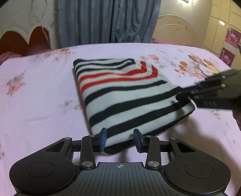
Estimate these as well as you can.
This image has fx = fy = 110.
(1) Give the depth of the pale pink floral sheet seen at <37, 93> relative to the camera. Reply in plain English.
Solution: Approximately 219 mm.
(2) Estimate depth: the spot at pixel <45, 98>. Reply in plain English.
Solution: It's 216 mm away.
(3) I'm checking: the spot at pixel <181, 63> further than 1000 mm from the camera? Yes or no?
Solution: no
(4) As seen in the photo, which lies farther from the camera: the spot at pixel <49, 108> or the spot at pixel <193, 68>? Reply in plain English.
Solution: The spot at pixel <193, 68> is the farther one.
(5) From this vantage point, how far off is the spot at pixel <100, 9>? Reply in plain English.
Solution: Roughly 1057 mm.
